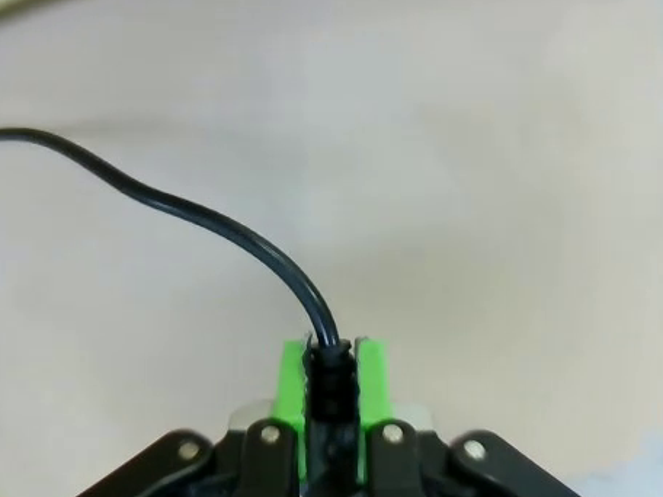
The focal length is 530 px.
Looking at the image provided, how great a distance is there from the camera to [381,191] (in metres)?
0.32

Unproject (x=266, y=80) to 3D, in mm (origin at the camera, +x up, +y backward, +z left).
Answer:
(103, -311, 39)

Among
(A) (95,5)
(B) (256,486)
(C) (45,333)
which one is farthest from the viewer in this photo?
(C) (45,333)

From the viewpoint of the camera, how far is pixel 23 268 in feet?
1.09

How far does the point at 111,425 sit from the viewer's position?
352 millimetres

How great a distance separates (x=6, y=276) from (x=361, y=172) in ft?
0.87

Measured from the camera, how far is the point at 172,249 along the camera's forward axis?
33.0 centimetres

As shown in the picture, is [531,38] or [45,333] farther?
[45,333]

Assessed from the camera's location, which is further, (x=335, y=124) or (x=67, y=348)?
(x=67, y=348)

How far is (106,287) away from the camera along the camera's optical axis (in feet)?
1.10

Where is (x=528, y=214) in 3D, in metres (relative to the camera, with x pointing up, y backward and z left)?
(0.021, -0.323, -0.127)

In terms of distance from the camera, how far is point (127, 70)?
31.0 cm

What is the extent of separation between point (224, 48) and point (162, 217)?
0.375 feet

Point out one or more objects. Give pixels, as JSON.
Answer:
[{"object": "cable", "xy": [194, 211]}]

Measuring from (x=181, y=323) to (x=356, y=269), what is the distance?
121 mm

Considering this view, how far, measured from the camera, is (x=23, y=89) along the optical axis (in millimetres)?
312

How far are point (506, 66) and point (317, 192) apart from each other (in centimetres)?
14.5

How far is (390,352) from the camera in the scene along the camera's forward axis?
340 millimetres
